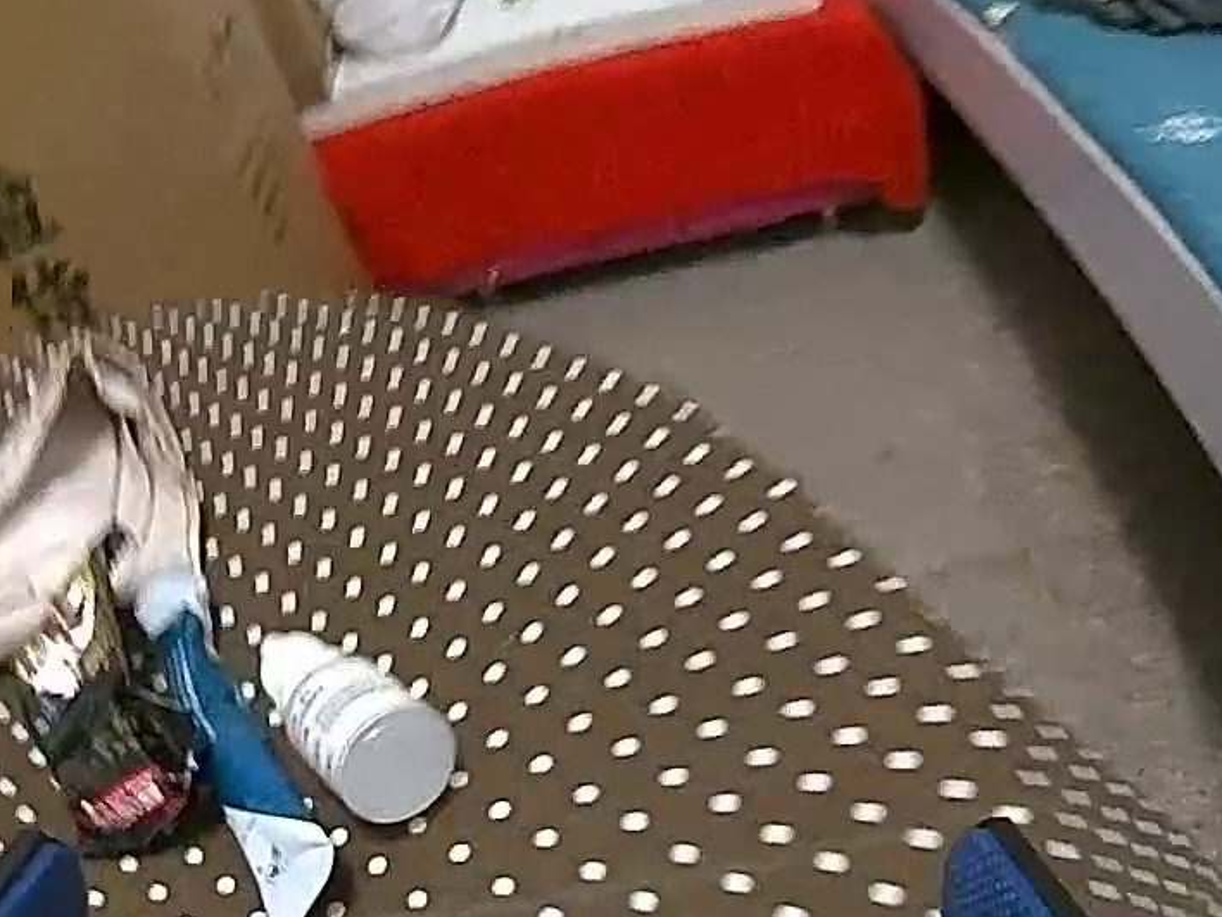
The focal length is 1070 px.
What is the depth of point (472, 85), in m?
1.278
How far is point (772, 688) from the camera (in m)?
0.205
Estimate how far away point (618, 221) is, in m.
1.386
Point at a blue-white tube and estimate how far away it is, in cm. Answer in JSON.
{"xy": [244, 767], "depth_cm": 21.0}
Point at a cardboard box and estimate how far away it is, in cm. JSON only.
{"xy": [62, 111], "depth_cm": 86.7}
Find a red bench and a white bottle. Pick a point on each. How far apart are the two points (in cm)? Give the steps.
Red bench: pixel (615, 145), depth ≈ 130.4 cm
White bottle: pixel (365, 724), depth ≈ 19.5 cm
Offset in the image plane ≈ 55.6 cm
Depth offset = 130.4 − 19.5 = 110.9 cm
Straight-line distance = √(offset in the image plane² + depth offset²) = √(55.6² + 110.9²) = 124.1 cm
